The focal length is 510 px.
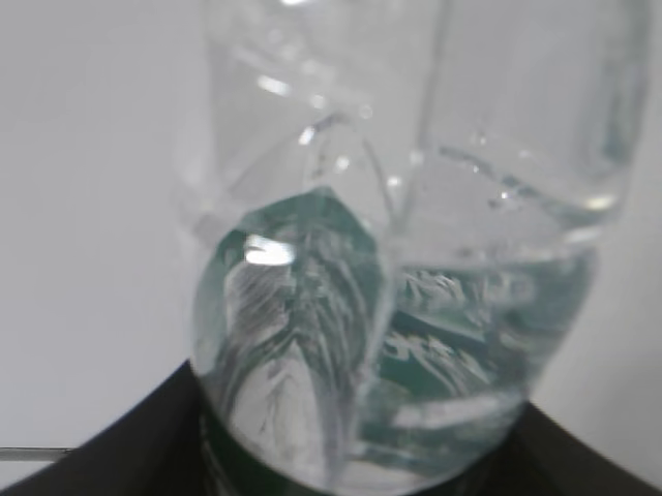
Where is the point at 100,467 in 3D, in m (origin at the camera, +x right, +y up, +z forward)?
(-0.031, -0.032, 0.069)

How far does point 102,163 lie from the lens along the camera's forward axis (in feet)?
0.875

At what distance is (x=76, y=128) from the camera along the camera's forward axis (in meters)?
0.263

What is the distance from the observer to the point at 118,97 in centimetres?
26.1

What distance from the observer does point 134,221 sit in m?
0.273

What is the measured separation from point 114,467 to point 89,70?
23.8 centimetres

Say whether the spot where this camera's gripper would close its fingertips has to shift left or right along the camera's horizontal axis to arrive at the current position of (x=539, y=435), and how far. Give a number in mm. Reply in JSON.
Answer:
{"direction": "right", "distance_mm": 31}

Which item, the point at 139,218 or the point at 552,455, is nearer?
the point at 552,455

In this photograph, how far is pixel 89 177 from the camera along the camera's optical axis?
0.878ft

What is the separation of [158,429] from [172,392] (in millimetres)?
12

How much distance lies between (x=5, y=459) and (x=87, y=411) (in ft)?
0.209

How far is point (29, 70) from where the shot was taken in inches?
10.05

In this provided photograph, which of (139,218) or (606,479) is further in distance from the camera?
(139,218)

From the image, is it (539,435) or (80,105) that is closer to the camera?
(539,435)

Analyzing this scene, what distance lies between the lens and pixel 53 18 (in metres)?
0.251

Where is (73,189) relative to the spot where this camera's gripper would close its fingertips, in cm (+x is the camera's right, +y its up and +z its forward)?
(-13.7, 5.3, 14.8)

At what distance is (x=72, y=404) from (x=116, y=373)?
0.033 meters

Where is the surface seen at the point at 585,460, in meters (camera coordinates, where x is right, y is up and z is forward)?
(0.037, -0.033, 0.075)

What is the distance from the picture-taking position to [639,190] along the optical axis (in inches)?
9.57

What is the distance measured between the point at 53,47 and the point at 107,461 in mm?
245

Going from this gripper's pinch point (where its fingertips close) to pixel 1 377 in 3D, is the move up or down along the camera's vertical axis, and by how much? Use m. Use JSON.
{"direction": "down", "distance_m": 0.051}

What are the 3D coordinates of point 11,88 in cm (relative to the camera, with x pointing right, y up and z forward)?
(-15.9, 7.1, 25.6)

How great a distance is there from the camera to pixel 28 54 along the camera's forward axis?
254mm

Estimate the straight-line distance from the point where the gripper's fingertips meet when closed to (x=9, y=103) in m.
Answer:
0.233
